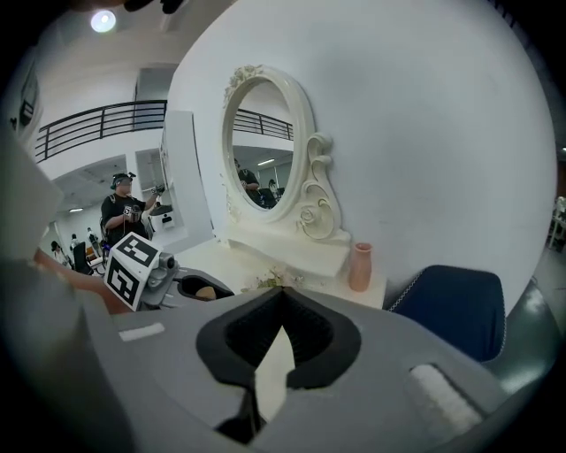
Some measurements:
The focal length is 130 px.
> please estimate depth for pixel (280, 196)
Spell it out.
Five hundred twenty-nine millimetres
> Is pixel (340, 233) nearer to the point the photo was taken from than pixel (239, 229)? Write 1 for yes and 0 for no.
1
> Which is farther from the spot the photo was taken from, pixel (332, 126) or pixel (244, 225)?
Pixel (244, 225)
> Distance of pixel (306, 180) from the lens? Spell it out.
Three hundred eighty-seven millimetres
